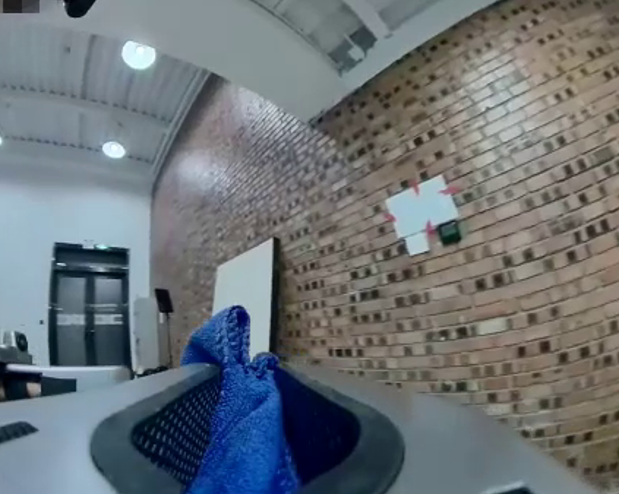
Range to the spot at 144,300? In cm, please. roughly 376.6 cm
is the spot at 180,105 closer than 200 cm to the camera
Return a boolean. false
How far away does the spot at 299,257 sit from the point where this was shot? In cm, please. roughly 151.6 cm
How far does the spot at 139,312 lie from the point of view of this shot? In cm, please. roughly 362.4 cm
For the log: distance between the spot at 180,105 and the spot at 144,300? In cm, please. roughly 438.5 cm
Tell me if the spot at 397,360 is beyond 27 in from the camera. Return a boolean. true
